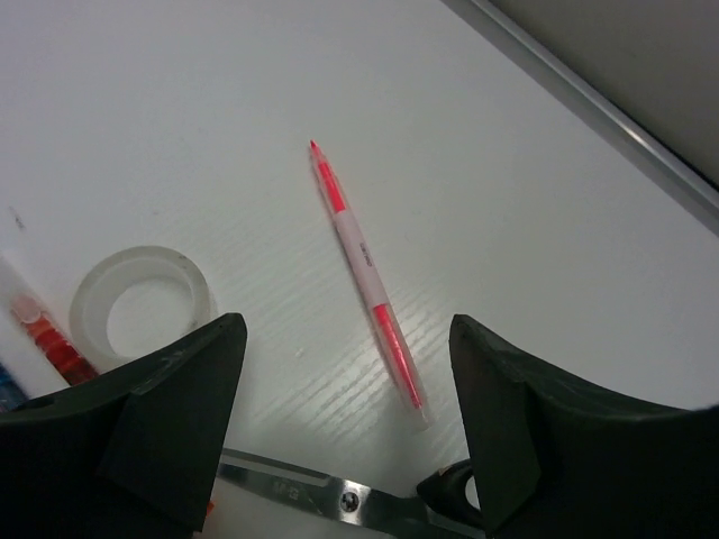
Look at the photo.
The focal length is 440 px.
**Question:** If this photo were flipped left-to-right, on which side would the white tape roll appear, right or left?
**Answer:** right

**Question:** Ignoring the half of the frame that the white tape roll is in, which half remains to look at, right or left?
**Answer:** right

